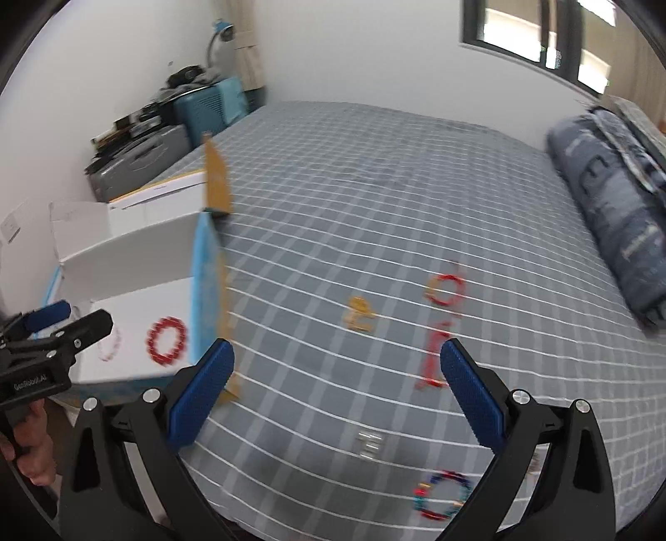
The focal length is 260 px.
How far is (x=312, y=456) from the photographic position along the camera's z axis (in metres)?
0.22

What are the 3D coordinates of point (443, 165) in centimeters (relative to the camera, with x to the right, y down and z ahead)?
(32.7, -33.5, 71.9)

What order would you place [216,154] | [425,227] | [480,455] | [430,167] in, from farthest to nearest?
[430,167]
[425,227]
[216,154]
[480,455]

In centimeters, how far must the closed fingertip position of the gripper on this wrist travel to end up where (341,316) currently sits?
22.1

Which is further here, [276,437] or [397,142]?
[397,142]

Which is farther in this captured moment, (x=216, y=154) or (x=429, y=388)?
(x=216, y=154)

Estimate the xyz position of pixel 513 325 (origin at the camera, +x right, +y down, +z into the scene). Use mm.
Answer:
(270, 85, 327)

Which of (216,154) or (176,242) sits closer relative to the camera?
(176,242)

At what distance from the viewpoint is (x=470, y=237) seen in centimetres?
48.3

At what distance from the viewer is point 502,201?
1.957 ft

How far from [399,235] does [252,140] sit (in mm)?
730

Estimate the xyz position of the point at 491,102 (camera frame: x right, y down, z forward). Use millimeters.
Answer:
(649, -724, 777)

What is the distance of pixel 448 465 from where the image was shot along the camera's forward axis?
20.7 centimetres

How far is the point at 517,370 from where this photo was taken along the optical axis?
277 mm

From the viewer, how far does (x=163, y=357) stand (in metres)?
0.29

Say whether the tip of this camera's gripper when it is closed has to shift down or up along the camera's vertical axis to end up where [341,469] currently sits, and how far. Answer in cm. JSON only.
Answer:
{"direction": "down", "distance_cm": 17.3}

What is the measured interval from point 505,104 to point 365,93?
64.1 cm

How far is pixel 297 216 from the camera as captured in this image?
0.52 meters

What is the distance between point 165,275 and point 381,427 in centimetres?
40.4

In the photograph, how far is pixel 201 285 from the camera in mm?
247

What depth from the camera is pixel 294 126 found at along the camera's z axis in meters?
0.92

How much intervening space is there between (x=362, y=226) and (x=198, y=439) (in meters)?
0.45

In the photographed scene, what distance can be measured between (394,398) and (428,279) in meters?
0.20

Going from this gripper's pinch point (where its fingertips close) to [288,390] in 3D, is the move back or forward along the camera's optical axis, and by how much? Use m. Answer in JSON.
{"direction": "forward", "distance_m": 0.149}

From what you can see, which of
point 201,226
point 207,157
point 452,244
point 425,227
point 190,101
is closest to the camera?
point 201,226

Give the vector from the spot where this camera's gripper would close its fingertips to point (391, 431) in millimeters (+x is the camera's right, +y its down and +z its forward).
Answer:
(56, 142, 113)

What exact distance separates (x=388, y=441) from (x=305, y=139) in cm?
92.3
